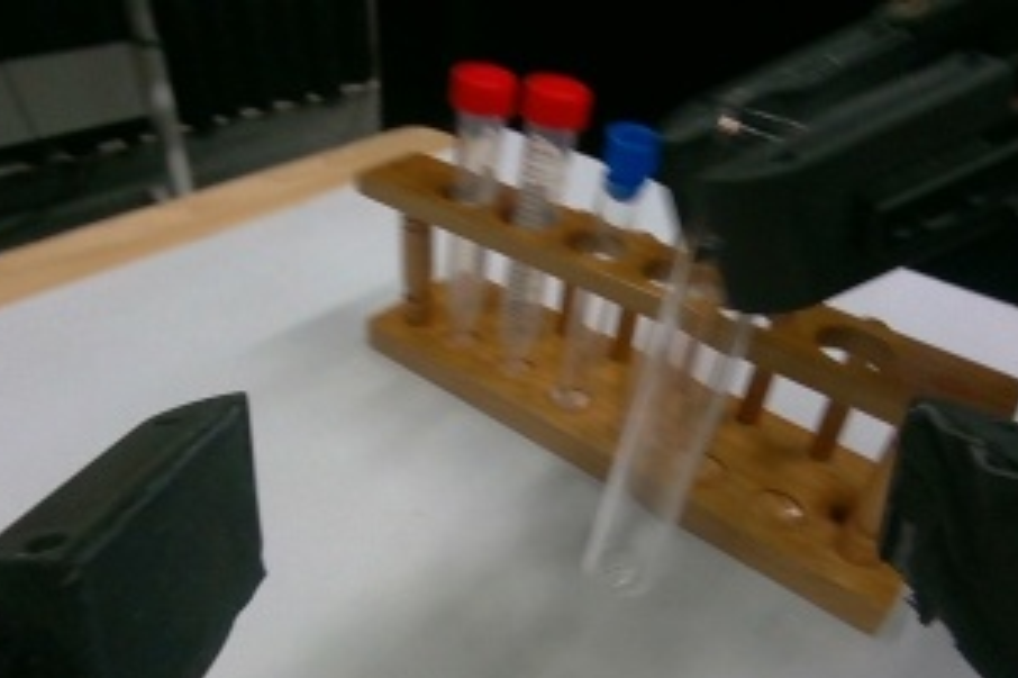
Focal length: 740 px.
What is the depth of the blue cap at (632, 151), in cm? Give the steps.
True size ≈ 2.2 cm
Opposite edges: (632, 123), (632, 193)
Apparent size = 193 − 123 = 70 px
Depth = focal length × true size / apparent size = 740 × 2.2 / 70 = 23.3 cm
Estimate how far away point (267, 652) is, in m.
0.222
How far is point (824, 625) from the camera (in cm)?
24.0
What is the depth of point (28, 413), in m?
0.299
